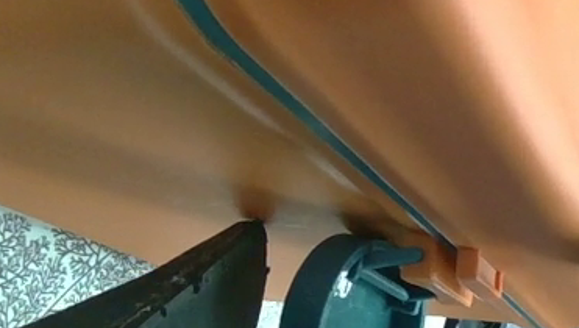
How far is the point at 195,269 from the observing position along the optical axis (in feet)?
0.38

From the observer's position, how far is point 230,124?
0.10 metres

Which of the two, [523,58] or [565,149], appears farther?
[565,149]

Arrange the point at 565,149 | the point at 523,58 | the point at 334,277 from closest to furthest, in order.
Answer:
the point at 523,58 < the point at 565,149 < the point at 334,277

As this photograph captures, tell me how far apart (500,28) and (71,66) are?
0.06 m

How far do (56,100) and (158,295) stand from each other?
3.3 centimetres

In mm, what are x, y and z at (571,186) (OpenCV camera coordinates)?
(47, 4, 106)

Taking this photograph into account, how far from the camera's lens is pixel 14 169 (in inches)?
6.29

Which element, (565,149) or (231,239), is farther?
(231,239)

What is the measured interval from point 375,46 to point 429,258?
71 millimetres

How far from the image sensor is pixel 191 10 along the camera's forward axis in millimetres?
71

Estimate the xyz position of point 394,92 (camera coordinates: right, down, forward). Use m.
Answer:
(0.012, -0.008, 0.078)

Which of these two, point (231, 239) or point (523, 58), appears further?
point (231, 239)

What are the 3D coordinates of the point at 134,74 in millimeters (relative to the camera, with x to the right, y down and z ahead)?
(-19, -12, 92)

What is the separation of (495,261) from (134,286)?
70mm

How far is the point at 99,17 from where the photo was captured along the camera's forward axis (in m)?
0.08

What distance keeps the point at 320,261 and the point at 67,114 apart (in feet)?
0.17

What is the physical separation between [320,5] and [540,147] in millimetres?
44

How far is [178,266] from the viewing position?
118mm

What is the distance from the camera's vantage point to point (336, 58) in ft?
0.24

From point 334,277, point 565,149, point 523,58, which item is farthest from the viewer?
point 334,277

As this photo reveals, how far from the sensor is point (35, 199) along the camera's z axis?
18.4 centimetres

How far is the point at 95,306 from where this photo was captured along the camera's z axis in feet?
0.34
